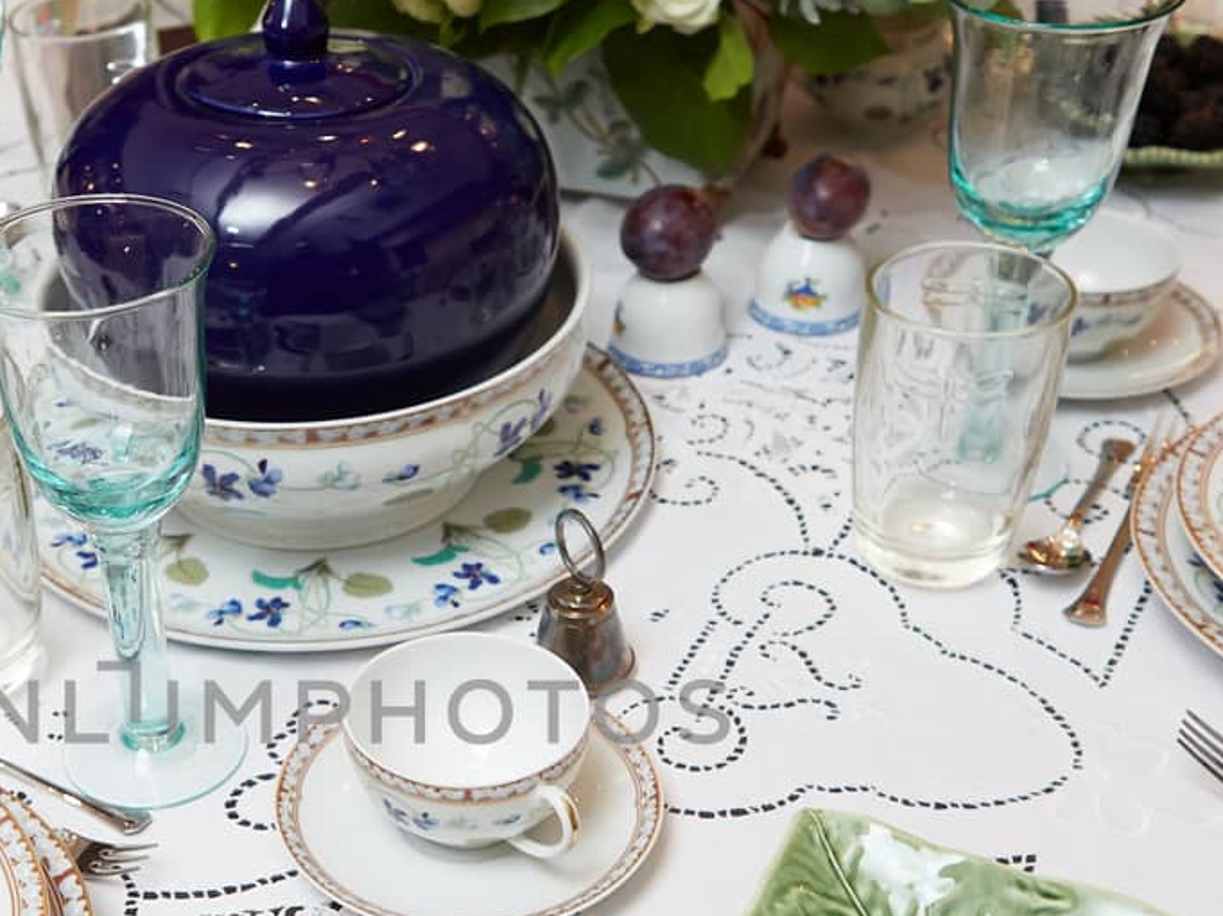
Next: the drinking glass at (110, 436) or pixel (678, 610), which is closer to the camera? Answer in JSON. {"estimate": "drinking glass at (110, 436)"}
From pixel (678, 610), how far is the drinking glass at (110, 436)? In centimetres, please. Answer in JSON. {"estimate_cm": 21.7}
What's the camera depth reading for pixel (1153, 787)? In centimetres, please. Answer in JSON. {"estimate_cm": 66.1}
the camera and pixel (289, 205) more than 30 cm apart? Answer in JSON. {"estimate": true}
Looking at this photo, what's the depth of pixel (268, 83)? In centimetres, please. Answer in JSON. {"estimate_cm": 72.1}
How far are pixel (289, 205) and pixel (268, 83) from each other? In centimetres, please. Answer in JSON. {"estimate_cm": 6.1}
